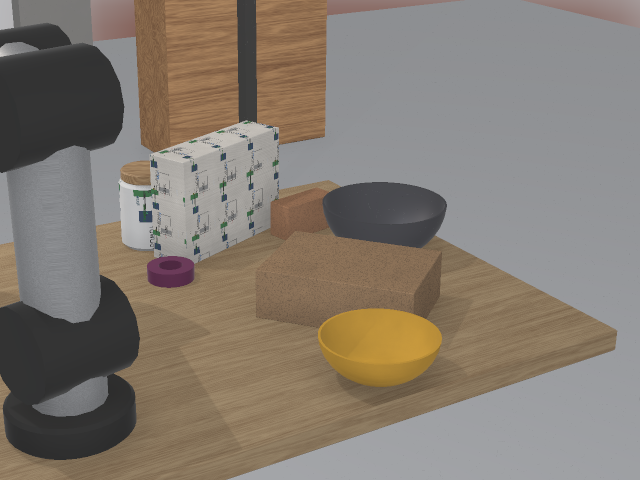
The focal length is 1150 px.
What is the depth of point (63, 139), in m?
1.04
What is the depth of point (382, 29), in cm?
656.7
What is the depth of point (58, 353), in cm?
109.0
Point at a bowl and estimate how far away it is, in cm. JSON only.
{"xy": [379, 345], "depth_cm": 134.3}
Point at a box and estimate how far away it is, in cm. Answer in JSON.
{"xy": [214, 190], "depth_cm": 158.8}
